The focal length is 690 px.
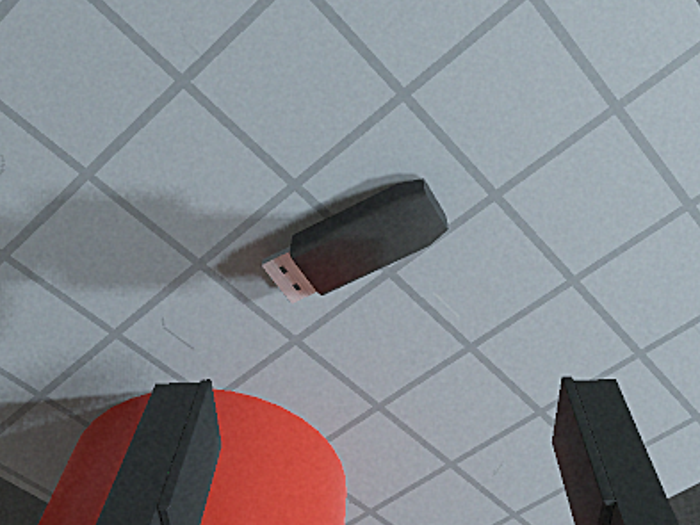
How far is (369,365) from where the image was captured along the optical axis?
204 mm

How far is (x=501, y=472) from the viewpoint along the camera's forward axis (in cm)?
22.9

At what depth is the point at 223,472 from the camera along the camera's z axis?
188mm

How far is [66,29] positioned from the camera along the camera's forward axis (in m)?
0.151

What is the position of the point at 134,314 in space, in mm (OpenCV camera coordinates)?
(-59, 14, 195)

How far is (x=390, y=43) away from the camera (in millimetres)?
150

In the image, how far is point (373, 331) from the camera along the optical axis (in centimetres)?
19.6

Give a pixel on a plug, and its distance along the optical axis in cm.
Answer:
(358, 241), 16.7 cm

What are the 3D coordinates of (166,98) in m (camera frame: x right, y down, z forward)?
(-0.042, -0.038, 0.159)

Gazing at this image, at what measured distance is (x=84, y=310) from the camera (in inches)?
7.68

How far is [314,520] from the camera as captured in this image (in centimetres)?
19.6
